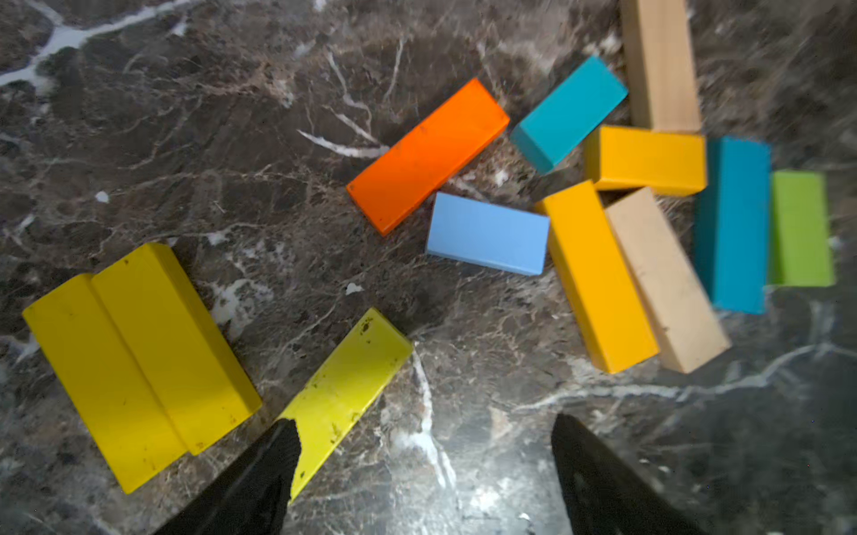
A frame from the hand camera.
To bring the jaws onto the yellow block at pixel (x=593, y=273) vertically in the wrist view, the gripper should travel 0.5 in up.
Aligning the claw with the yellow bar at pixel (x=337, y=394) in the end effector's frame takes 1.5 in left and 1.1 in down.
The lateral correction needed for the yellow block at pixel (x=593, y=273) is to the right.
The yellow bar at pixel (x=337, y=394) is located 2.4 in from the end effector's fingertips.
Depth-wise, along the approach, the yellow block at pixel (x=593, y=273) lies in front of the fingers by 2.8 in.
